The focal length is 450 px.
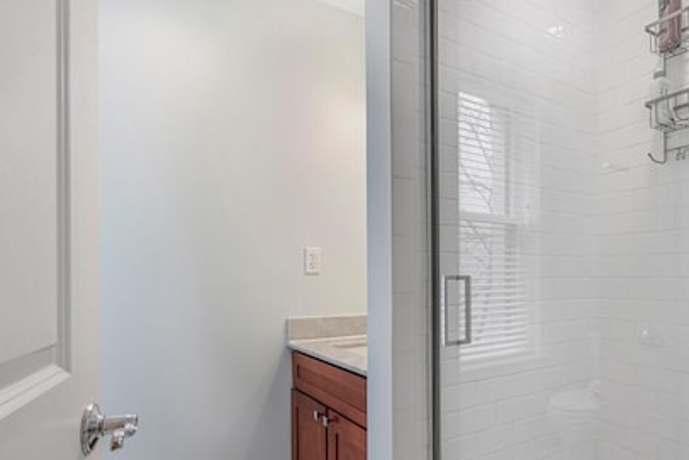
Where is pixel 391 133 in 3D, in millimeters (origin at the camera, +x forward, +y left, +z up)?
(1365, -149, 281)

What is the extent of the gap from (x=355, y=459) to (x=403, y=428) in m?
0.35

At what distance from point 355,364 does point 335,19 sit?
1.75 meters

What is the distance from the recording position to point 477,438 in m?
1.30

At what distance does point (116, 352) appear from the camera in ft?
5.95

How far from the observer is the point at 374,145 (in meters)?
1.42

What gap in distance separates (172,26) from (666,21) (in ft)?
5.96

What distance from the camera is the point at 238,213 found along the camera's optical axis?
209 cm

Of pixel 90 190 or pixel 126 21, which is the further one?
pixel 126 21

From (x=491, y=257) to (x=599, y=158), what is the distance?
19.3 inches

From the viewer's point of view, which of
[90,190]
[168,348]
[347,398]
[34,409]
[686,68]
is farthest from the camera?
[168,348]

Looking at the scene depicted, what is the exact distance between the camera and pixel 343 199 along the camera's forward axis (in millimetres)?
2337

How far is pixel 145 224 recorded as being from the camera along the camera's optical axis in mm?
1914

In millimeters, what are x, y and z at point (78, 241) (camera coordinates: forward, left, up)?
(683, 370, -22)

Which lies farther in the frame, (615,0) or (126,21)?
(126,21)

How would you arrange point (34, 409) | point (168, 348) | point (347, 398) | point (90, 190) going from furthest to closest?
point (168, 348), point (347, 398), point (90, 190), point (34, 409)

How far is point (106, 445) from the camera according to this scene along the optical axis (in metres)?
1.62

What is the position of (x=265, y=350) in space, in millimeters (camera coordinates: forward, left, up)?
(2077, 353, -567)

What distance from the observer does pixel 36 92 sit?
55 centimetres

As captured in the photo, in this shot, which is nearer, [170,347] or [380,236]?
[380,236]

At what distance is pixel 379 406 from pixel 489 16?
1272 mm

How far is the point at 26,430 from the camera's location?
471 mm

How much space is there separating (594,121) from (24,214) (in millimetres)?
1510
